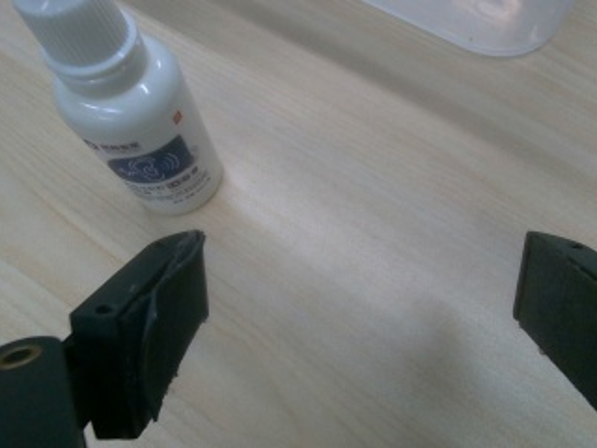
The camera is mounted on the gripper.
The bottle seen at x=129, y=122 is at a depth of 9.4 cm.
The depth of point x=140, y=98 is 9.3 cm.
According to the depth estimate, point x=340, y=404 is 11.5 cm from the camera.
